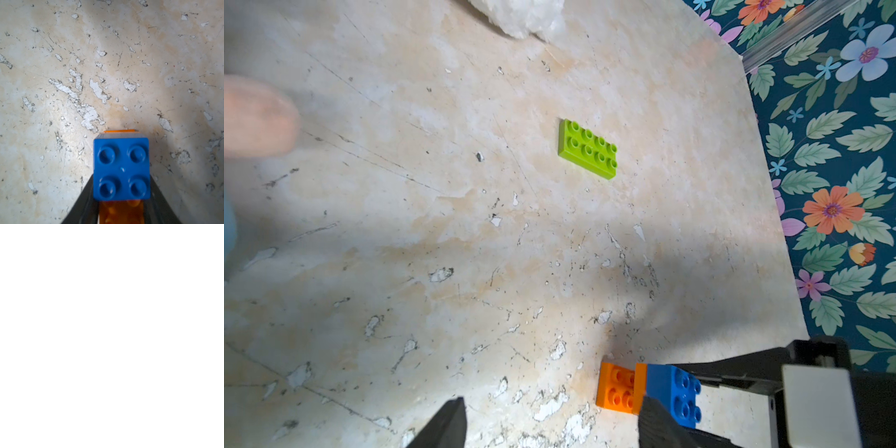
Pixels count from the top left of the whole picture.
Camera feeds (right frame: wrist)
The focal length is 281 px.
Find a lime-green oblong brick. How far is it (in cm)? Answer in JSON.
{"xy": [588, 148], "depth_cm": 25.9}
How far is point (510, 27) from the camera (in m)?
0.218
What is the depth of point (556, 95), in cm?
26.6
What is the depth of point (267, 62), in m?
0.147
